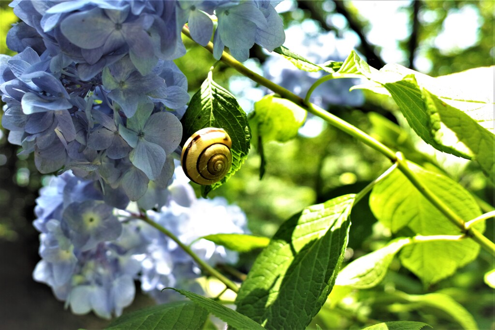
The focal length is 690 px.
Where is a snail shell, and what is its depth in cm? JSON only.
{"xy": [207, 156], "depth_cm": 30.6}
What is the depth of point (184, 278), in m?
0.45
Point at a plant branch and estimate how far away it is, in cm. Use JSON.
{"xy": [190, 252], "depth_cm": 41.0}
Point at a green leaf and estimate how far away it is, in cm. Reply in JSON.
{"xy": [218, 117], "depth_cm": 32.4}
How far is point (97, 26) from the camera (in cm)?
28.3
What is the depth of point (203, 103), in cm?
32.5
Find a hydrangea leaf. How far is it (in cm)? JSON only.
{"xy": [427, 221], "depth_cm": 41.2}
